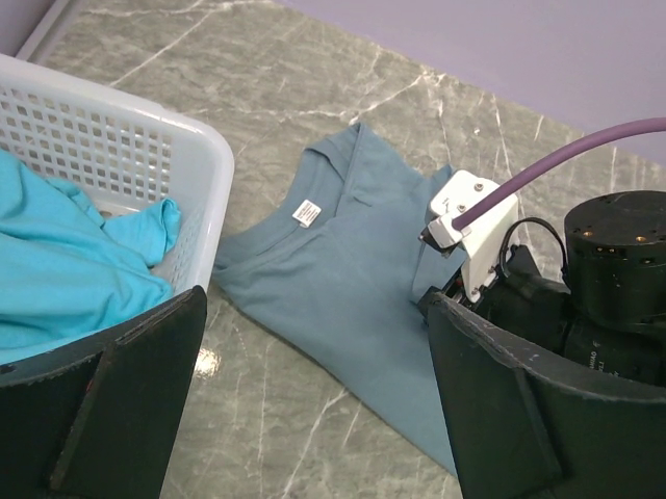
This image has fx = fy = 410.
Operator: Would you say the spot at pixel 266,126 or the spot at pixel 446,138 is farther from the camera? Reply in plain English.
Robot: Of the spot at pixel 266,126 and the spot at pixel 446,138, the camera is farther from the spot at pixel 446,138.
Operator: What is the distance between the camera and the spot at pixel 188,124 in metres? Reply in plain English.
Robot: The spot at pixel 188,124 has a depth from the camera of 0.300 meters.
Operator: Depth to the spot at pixel 328,217, please. I need it in metres. Reply in plain English.
Robot: The range from the camera to the spot at pixel 328,217 is 0.437 meters.
Operator: Between the spot at pixel 556,411 and the spot at pixel 113,69, which is at greater depth? Reply in plain English.
Robot: Between the spot at pixel 556,411 and the spot at pixel 113,69, the object deeper in the scene is the spot at pixel 113,69.
Operator: How far off is the spot at pixel 477,340 from whoever took this picture in metres? Reply in plain English.
Robot: Along the camera's viewing axis, the spot at pixel 477,340 is 0.099 meters out.
